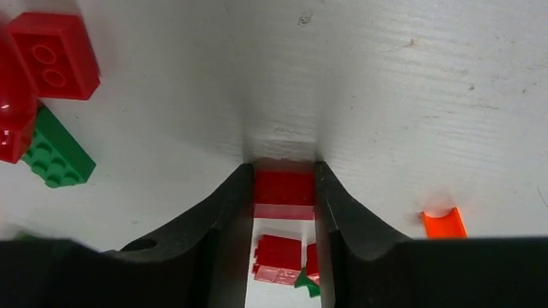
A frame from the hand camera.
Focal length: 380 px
[request] If a horizontal line sweeps down the photo from its top edge, which would it touch first, the red lego @ <53, 44> or the green lego @ <54, 156>?
[reply] the red lego
[request] To get farther from the red lego @ <53, 44>, which way should the gripper slide sideways in the camera's view, left or right?
[reply] right
[request] If an object sitting exactly at the photo's centre swapped places with the green lego @ <54, 156>, which way would that object move, right or left?
[reply] left
[request] Hooking the red lego @ <53, 44> and towing it leftward across the picture would take it which way, away from the centre or toward the centre?
[reply] away from the centre
